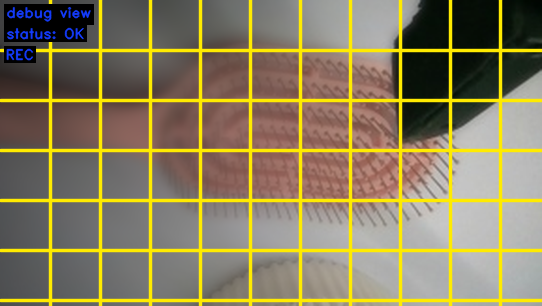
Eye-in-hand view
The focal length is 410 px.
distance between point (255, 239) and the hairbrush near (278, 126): 7 cm
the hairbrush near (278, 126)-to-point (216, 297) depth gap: 4 cm
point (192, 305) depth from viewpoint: 23 cm
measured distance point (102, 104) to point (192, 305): 13 cm
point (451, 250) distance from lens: 24 cm
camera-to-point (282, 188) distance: 19 cm
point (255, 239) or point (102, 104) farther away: Point (255, 239)
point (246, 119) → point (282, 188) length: 4 cm
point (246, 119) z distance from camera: 17 cm
